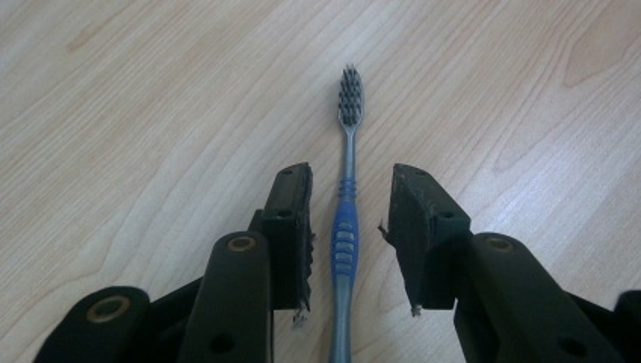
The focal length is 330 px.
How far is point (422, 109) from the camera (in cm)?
16.9
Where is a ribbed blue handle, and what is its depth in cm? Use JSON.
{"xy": [345, 220], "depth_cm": 15.4}
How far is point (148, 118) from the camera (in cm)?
17.8
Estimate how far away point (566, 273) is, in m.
0.15
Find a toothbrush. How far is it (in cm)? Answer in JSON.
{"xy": [349, 99], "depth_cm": 16.7}
